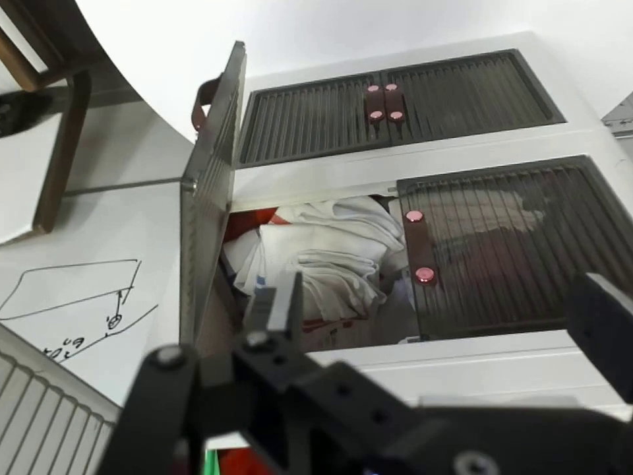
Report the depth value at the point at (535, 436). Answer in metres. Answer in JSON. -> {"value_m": 0.087}
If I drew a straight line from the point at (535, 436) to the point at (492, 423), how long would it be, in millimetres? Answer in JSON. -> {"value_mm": 8}
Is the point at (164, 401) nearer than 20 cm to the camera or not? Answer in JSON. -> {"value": true}
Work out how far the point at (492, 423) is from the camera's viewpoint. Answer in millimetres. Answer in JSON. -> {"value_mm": 90}
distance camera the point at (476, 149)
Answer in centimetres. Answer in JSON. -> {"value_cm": 54.2}
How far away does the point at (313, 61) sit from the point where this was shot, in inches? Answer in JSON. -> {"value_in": 30.7}
